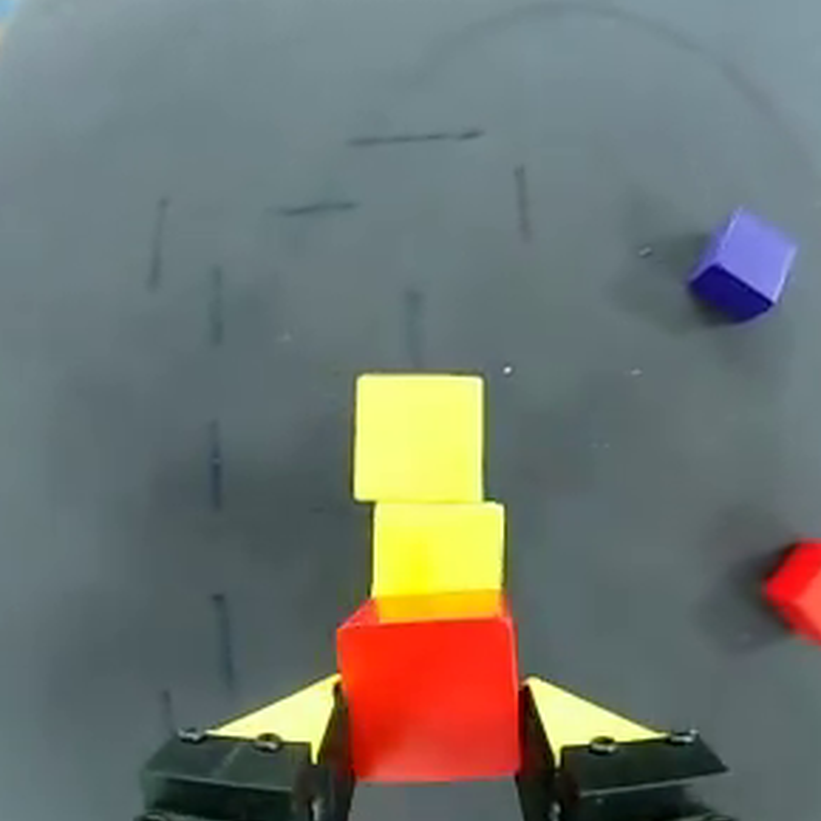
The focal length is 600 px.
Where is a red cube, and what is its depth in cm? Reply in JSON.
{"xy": [426, 661], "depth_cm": 10.0}
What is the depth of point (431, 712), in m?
0.097
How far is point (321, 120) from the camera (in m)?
0.237
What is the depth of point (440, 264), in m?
0.231
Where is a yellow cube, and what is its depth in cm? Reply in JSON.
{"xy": [420, 426], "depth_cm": 14.0}
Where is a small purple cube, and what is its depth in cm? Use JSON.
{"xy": [740, 270], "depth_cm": 19.5}
